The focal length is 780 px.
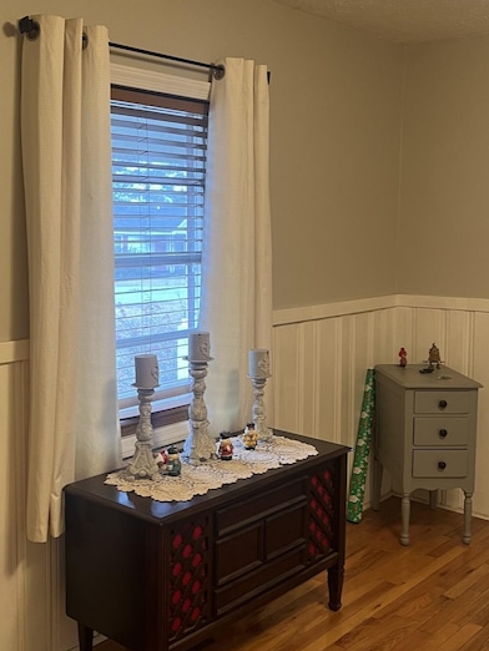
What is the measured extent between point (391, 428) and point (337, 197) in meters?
1.15

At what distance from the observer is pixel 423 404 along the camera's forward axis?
143 inches

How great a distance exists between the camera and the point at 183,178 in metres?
2.99

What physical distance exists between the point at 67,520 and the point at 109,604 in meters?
0.29

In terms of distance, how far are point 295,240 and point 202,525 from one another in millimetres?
1539

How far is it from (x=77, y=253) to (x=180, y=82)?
851 mm

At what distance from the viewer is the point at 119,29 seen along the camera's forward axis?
2.62 m

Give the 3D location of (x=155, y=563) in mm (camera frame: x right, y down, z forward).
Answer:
(-258, 686, 2254)

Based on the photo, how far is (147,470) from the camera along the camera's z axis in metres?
2.54

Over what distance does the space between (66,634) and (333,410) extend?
1.71 m

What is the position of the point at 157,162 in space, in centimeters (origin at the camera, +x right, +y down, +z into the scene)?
(-33, -61, 289)

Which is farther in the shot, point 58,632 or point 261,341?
point 261,341

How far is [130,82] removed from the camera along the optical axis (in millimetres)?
2684

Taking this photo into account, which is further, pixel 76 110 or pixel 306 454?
pixel 306 454

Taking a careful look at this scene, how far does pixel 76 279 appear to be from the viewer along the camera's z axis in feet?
7.98

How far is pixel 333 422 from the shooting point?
3873mm

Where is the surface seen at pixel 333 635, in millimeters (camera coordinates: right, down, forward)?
(323, 1127, 2871)

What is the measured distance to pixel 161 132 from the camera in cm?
289

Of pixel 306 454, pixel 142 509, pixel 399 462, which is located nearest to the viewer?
pixel 142 509

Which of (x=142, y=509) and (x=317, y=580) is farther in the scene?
(x=317, y=580)

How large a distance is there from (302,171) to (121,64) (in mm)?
1143

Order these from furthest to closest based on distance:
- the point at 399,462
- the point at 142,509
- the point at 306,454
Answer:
1. the point at 399,462
2. the point at 306,454
3. the point at 142,509

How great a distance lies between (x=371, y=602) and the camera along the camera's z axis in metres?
3.12
